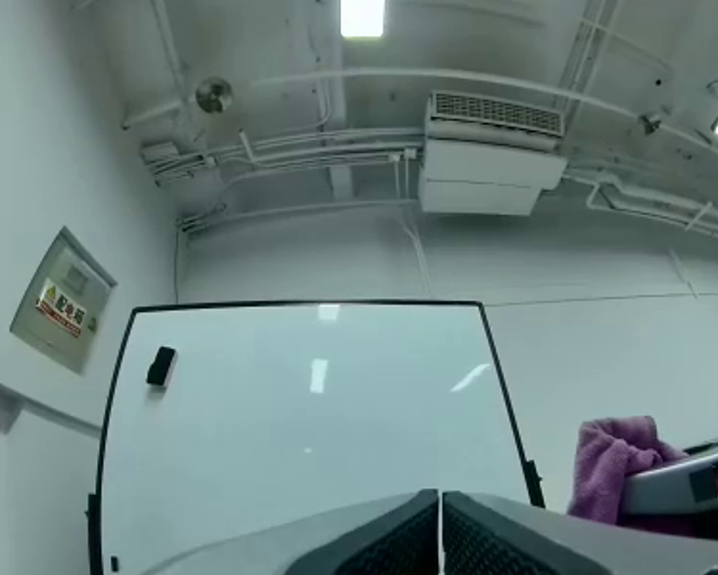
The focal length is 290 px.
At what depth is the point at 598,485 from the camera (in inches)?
4.29

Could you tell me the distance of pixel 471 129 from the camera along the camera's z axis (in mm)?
1653

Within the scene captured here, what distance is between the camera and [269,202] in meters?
2.449

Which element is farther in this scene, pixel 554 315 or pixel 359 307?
pixel 554 315

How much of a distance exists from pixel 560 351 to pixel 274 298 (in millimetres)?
1926

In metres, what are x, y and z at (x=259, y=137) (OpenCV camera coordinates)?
(-0.728, -1.063, 2.037)

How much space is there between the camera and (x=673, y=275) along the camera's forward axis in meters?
1.738

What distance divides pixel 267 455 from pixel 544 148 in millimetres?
2257

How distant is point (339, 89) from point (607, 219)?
2.628 metres

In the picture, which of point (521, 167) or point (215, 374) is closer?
point (215, 374)

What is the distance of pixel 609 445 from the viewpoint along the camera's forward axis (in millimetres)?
117

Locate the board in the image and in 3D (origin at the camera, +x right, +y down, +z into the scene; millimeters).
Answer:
(314,422), at (-127, 343, 710)

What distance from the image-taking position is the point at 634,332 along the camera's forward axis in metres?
1.486

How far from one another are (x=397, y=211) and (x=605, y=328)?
185.3 centimetres

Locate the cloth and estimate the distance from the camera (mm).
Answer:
[615, 468], 105 mm

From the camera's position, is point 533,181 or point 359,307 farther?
point 533,181

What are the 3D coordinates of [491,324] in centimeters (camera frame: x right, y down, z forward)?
(84.6, 22.5, 171.5)

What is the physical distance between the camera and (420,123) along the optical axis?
211.5 cm

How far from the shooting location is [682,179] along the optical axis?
6.038 ft
